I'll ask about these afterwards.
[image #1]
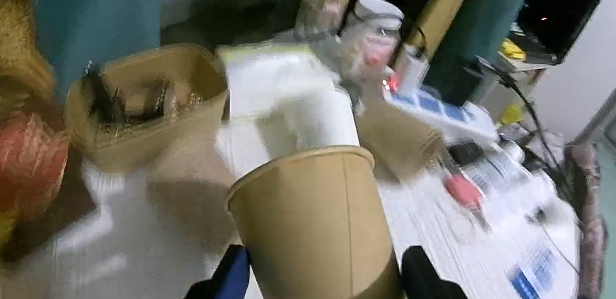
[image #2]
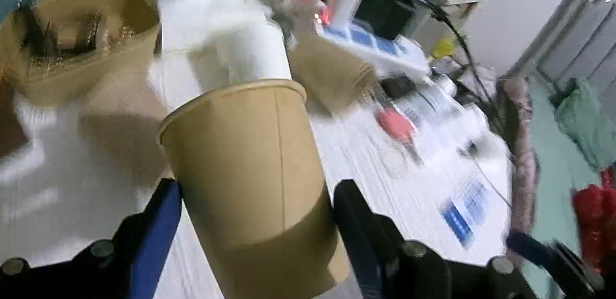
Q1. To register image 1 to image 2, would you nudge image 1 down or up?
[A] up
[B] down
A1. A

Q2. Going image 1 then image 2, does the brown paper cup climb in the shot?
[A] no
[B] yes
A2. B

